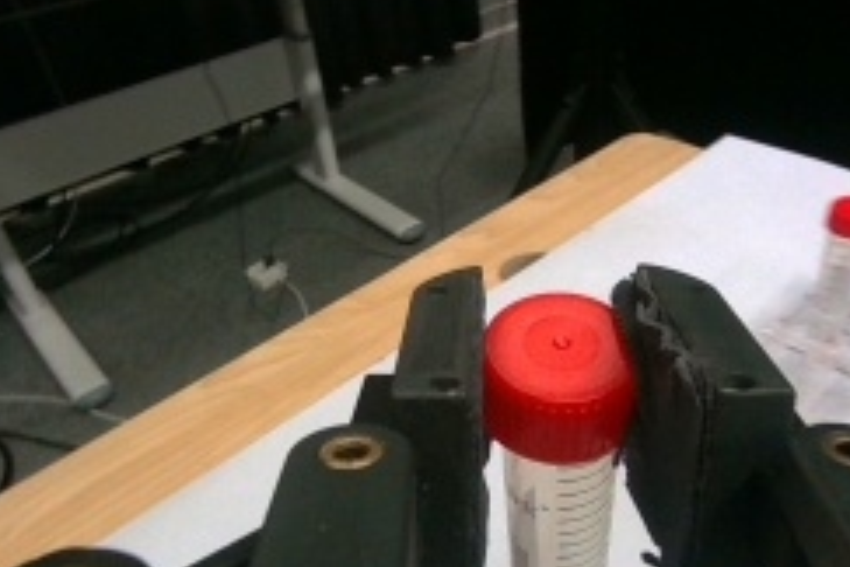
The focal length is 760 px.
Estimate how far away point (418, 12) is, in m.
2.48
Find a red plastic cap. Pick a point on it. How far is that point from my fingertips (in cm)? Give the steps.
Where the fingertips would meet: pixel (550, 359), depth ≈ 11.4 cm
Red plastic cap: pixel (561, 376), depth ≈ 8.3 cm
Forward = object depth - fingertip depth = 8.3 - 11.4 = -3.1 cm
Right of the fingertips ≈ -0.1 cm
Down from the fingertips ≈ 0.0 cm
Total distance = √(forward² + right² + down²) = √((-3.1)² + (-0.1)² + 0.0²) = 3.1 cm
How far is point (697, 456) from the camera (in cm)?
7.5
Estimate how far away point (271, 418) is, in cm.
46.7
